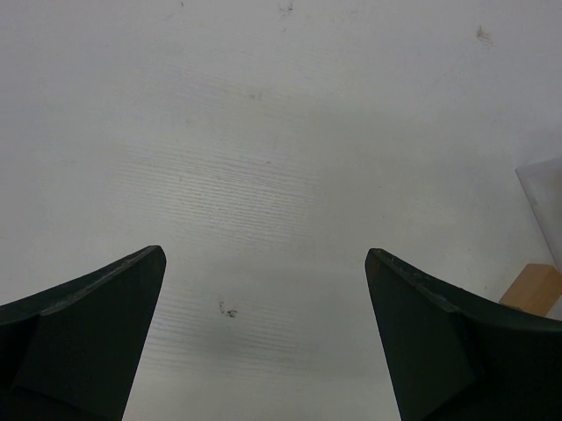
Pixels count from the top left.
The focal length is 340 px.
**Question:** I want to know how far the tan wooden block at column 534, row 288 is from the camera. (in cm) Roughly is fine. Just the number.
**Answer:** 30

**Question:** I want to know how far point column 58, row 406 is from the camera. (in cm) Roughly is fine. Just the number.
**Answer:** 8

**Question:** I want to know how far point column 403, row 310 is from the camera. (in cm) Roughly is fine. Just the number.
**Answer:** 11

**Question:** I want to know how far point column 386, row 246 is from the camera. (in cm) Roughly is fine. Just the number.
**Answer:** 30

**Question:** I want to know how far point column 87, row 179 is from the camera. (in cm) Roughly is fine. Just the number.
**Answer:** 27

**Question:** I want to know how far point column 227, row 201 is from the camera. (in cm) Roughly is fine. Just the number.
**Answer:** 29

